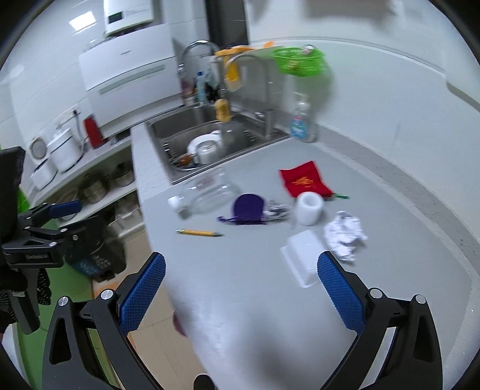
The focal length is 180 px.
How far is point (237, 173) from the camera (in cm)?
44.1
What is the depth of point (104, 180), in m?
1.138
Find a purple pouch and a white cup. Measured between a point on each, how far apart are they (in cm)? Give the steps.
Purple pouch: at (248, 208), depth ≈ 34.7 cm
White cup: at (309, 208), depth ≈ 28.7 cm
Offset across the image ≈ 9.7 cm
Depth offset = 34.7 − 28.7 = 6.0 cm
Total distance = √(offset across the image² + depth offset²) = √(9.7² + 6.0²) = 11.4 cm
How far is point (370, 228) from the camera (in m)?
0.289
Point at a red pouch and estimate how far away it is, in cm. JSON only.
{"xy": [304, 181], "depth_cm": 38.4}
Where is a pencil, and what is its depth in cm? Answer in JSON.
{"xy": [199, 232], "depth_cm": 32.0}
